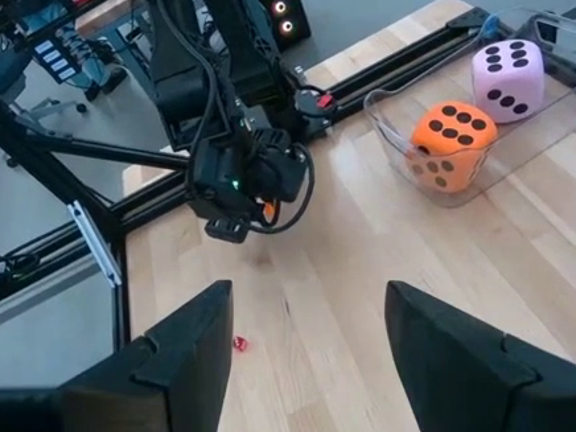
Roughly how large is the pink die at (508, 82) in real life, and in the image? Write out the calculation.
Real span: about 10.6 cm
Opposite edges: (506, 41), (510, 122)
Span in pixels = sqrt((510 - 506)^2 + (122 - 41)^2) = 81 px
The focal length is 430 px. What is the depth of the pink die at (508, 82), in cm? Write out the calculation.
Distance from the camera = focal length * real span / span in pixels = 430 * 10.6 / 81 = 56.3 cm
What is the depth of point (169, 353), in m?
0.068
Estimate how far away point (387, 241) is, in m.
0.553
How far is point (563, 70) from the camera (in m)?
0.569
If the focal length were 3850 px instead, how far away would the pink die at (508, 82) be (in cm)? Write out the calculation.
Distance from the camera = focal length * real span / span in pixels = 3850 * 10.6 / 81 = 503.8 cm
